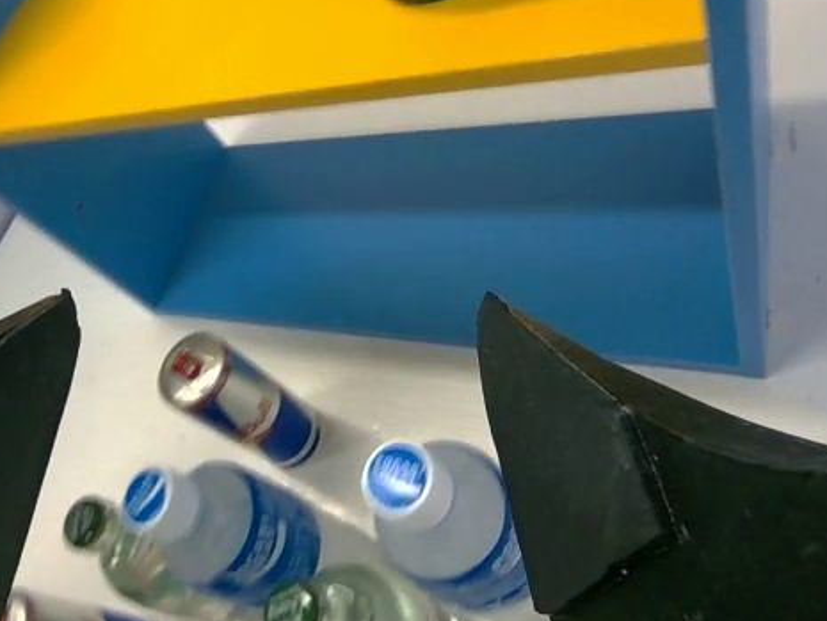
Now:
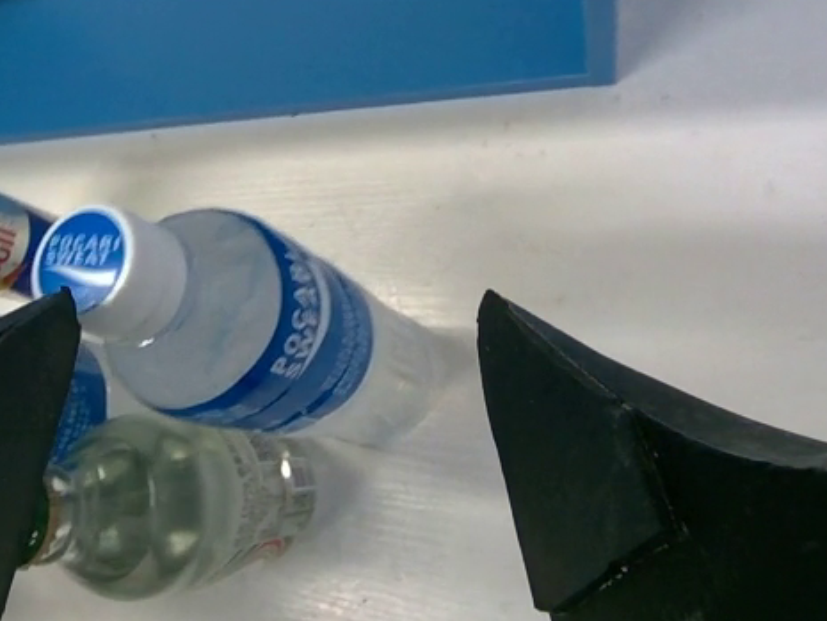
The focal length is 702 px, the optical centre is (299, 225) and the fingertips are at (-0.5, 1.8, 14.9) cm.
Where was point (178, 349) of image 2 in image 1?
[437, 542]
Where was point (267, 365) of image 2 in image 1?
[490, 562]
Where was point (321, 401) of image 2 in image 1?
[512, 594]
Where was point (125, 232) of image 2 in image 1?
[428, 464]
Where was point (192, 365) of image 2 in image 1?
[443, 554]
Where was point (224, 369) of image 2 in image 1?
[462, 560]
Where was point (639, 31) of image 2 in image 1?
[787, 339]
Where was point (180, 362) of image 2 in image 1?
[436, 550]
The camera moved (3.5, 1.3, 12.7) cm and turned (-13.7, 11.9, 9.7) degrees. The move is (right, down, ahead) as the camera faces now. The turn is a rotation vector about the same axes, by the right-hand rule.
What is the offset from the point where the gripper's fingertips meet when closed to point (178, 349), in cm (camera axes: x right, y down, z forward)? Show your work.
Match in image 1: (437, 542)
Lens distortion: small
With the camera's turn undone = (437, 542) rotated by (13.7, -11.9, -9.7) degrees = (318, 339)
Parallax in x = 318 - 178 = 140 px
Pixels from centre = 318 - 299 = 19 px
Depth = (focal length × move right - pixels from centre × move ahead) / parallax = (702 × 3.5 - 19 × 12.7) / 140 = (2457 - 241.3) / 140 = 2215.7 / 140 = 15.8 cm
Right of the camera = (x - centre x) × depth / focal length = (178 - 299) × 15.8 / 702 = -2.7 cm
Down from the camera = (y - centre y) × depth / focal length = (349 - 225) × 15.8 / 702 = 2.8 cm
From the fingertips = (right, down, depth) - fingertips = (-2.7, 2.8, 15.8) - (-0.5, 1.8, 14.9) = (-2.2, 1.0, 0.9) cm
Between the fingers? maybe
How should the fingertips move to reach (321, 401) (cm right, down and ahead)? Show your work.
Match in image 1: (512, 594)
Lens distortion: small
With the camera's turn undone = (512, 594) rotated by (13.7, -11.9, -9.7) degrees = (388, 366)
Parallax in x = 388 - 321 = 67 px
Pixels from centre = 388 - 299 = 89 px
Depth = (focal length × move right - pixels from centre × move ahead) / parallax = (702 × 3.5 - 89 × 12.7) / 67 = (2457 - 1130.3) / 67 = 1326.7 / 67 = 19.8 cm
Right of the camera = (x - centre x) × depth / focal length = (321 - 299) × 19.8 / 702 = 0.6 cm
Down from the camera = (y - centre y) × depth / focal length = (401 - 225) × 19.8 / 702 = 5.0 cm
From the fingertips = (right, down, depth) - fingertips = (0.6, 5.0, 19.8) - (-0.5, 1.8, 14.9) = (1.1, 3.2, 4.9) cm
Between the fingers? no
